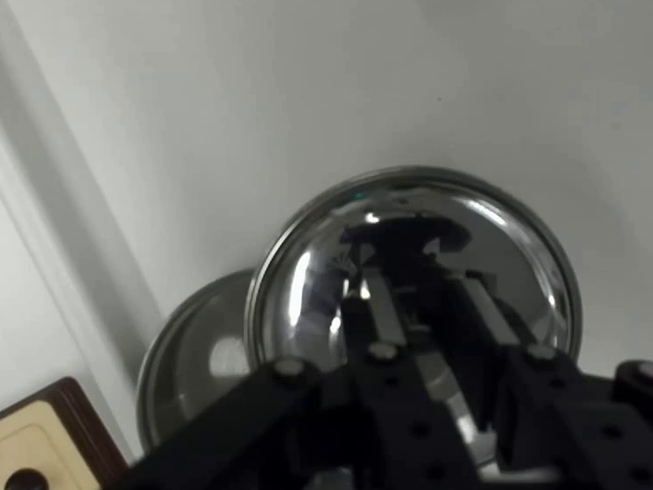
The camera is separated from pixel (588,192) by 25.6 centimetres.
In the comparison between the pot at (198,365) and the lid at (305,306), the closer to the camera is the lid.
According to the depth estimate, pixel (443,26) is 24.6 centimetres from the camera.
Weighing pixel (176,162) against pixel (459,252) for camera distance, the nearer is pixel (459,252).
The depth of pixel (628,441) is 9.8 centimetres.
